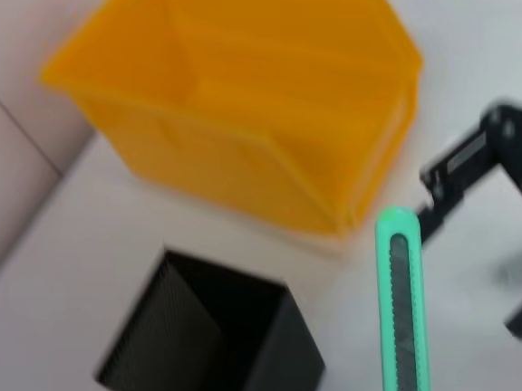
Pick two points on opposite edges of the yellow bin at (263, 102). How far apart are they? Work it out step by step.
Real size ≈ 23.3 cm
Opposite edges: (88, 22), (404, 134)
Size in pixels = sqrt((404 - 88)^2 + (134 - 22)^2) = 335 px
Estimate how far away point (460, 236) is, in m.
0.364
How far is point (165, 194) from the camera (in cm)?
44.0
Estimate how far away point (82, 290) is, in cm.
40.8
